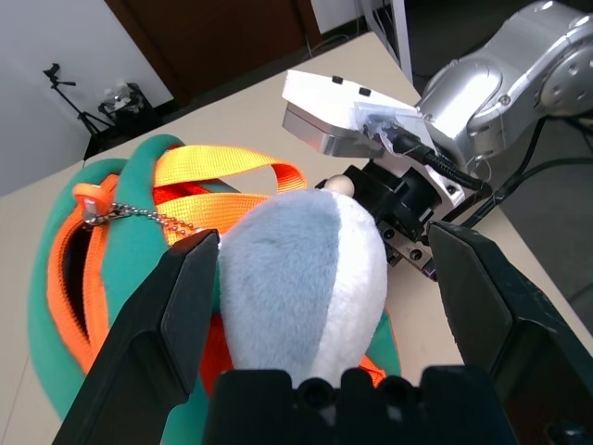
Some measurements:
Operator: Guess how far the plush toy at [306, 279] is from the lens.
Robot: Approx. 5.1 inches.
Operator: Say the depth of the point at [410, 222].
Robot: Approx. 8.1 inches.
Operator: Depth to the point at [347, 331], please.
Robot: Approx. 5.0 inches.
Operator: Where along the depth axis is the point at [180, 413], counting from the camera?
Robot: Approx. 5.1 inches.
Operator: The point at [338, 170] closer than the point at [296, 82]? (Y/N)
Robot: N.
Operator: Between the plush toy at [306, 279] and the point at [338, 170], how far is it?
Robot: Approx. 14.7 inches.
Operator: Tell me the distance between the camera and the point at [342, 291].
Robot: Approx. 5.1 inches.
